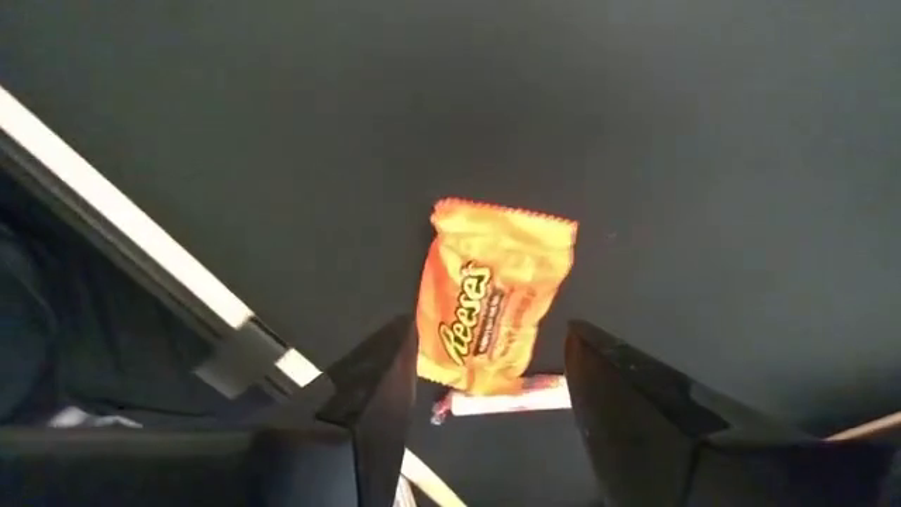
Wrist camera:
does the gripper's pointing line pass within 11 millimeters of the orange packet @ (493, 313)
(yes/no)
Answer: No.
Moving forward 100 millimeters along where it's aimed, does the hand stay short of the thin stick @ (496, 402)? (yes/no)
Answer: No.
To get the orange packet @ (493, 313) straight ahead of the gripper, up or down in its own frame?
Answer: down
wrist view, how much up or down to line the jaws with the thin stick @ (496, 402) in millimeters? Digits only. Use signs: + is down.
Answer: 75
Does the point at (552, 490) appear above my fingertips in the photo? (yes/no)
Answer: No.
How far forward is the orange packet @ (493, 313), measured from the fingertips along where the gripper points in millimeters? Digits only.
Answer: 62
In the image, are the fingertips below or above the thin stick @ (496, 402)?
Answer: Above.
